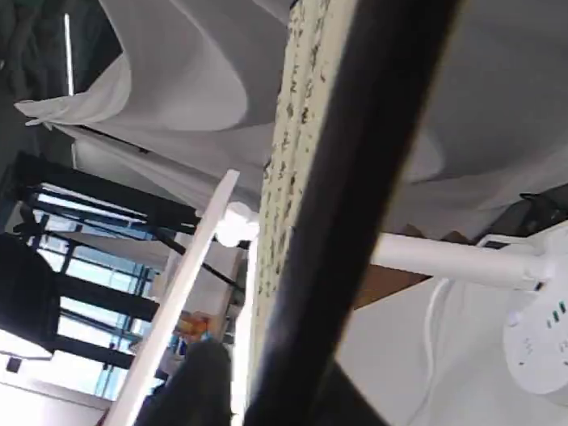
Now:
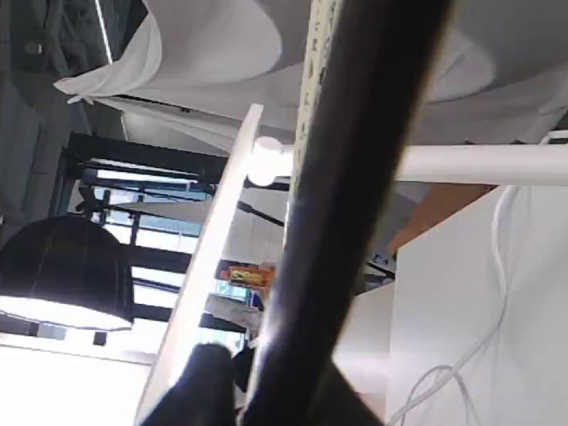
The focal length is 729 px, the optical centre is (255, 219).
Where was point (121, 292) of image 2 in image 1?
[46, 320]
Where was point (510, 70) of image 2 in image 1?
[456, 166]
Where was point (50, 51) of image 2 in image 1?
[11, 68]
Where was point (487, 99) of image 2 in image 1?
[432, 188]
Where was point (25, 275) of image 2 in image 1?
out of view
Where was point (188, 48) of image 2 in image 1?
[156, 92]
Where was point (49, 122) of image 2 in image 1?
out of view
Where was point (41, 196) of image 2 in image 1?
out of view
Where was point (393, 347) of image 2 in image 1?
hidden
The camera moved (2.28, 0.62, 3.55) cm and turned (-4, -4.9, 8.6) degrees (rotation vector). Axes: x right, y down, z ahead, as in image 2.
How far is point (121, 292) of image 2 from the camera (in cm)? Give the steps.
Same point in image 1: (46, 320)
Lens distortion: small
With the camera's turn undone = (46, 320) rotated by (4, 4.9, -8.6) degrees = (126, 292)
Shift in x = 126 - 121 = 5 px, too small to triangulate
Estimated depth ≈ 356.0 cm
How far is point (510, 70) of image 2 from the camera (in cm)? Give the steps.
Same point in image 1: (456, 166)
Lens distortion: small
With the camera's turn undone = (456, 166) rotated by (4, 4.9, -8.6) degrees = (512, 77)
Shift in y = 77 - 70 = 7 px, too small to triangulate
Estimated depth ≈ 219.3 cm
